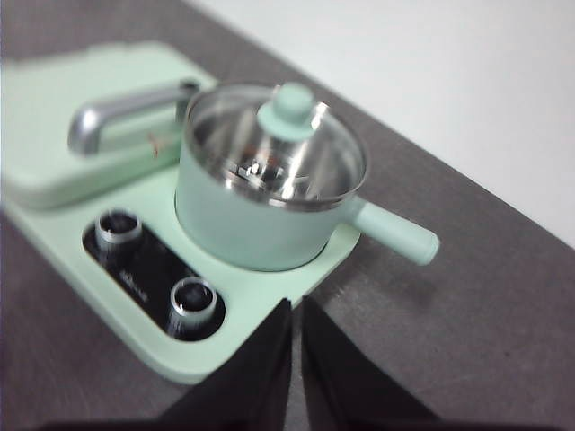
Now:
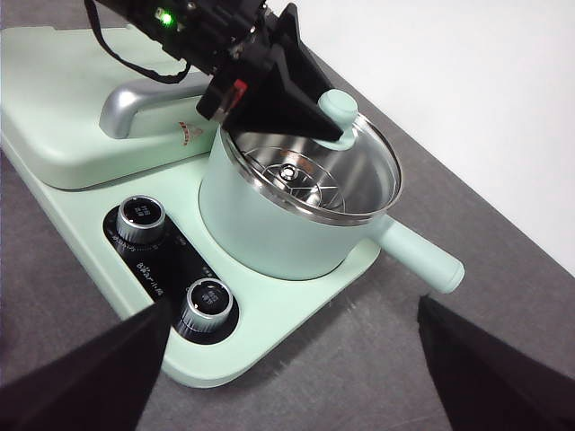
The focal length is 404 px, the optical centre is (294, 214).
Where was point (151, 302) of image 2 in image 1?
[138, 307]
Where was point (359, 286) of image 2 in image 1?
[346, 272]
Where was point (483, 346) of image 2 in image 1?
on the gripper
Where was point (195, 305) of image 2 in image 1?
[180, 305]
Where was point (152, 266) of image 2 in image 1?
[134, 273]
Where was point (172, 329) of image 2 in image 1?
[160, 331]
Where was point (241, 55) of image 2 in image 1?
moved
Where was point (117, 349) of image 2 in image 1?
on the gripper
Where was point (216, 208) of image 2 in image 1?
[191, 211]
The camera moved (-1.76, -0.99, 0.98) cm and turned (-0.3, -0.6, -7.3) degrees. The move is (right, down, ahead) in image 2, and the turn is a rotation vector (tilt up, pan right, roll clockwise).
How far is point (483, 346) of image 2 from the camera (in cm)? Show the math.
Same point in image 1: it moves with the camera, so can't triangulate
Depth by eye ≈ 9.0 cm
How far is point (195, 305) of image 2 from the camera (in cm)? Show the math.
Same point in image 1: (180, 305)
Lens distortion: small
Without the rotation = (180, 305) rotated by (0.3, 0.6, 7.3) degrees = (174, 288)
Shift in x = 174 − 195 = -21 px
Pixels from centre = 174 − 294 = -120 px
Depth = (focal length × move right − pixels from centre × move ahead) / shift = (404 × (-1.76) − (-120) × 0.98) / (-21) = (-711.04 − (-117.6)) / (-21) = -593.44 / (-21) = 28.3 cm
